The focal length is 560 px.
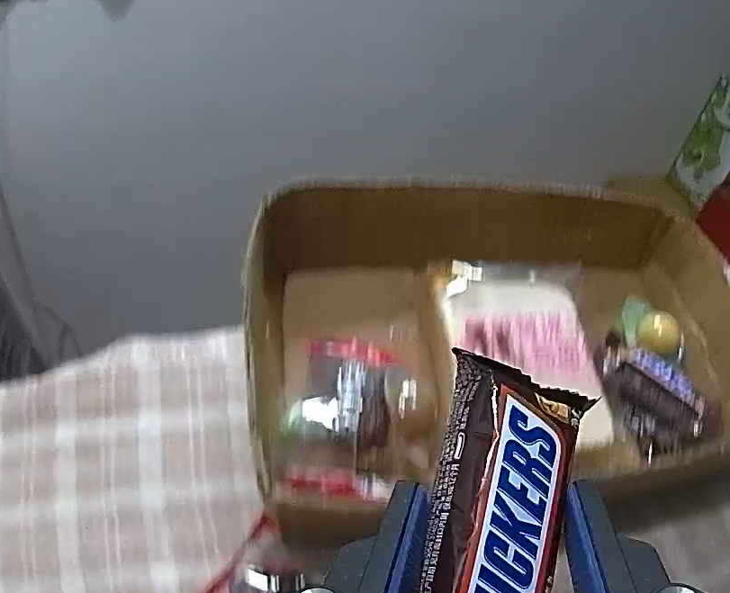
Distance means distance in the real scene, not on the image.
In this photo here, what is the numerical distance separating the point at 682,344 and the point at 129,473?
1.071 ft

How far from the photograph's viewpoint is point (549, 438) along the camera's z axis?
112 millimetres

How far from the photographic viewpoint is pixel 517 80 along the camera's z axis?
69.9 centimetres

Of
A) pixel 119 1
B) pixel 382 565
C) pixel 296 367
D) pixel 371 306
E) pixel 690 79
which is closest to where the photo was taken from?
pixel 382 565

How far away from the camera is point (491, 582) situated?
0.10 meters

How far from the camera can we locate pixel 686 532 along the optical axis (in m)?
0.24

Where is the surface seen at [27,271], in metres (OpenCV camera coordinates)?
(-0.510, -0.050, 0.716)

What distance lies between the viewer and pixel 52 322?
2.626 ft

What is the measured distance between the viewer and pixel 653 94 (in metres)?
0.75

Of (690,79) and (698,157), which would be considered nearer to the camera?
(690,79)

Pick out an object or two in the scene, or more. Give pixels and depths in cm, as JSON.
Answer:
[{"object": "Snickers", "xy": [502, 520], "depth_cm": 10.1}]

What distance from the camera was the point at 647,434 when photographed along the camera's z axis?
0.26m

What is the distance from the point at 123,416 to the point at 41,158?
504 millimetres

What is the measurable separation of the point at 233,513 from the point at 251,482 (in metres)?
0.02

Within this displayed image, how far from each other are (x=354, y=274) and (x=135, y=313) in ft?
2.08

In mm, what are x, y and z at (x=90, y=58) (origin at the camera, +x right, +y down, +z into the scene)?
(-326, -269, 535)

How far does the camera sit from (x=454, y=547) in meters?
0.10

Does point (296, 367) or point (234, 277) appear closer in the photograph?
point (296, 367)
